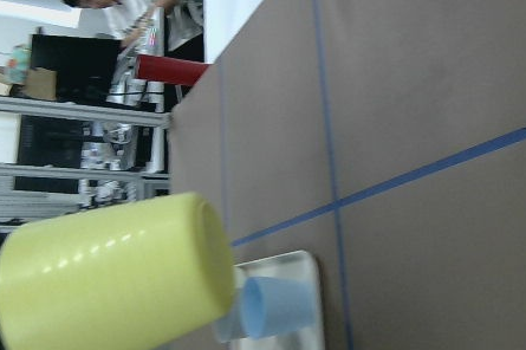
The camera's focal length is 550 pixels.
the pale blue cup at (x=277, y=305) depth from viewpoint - 66.0 centimetres
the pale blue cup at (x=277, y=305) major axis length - 9.7 centimetres
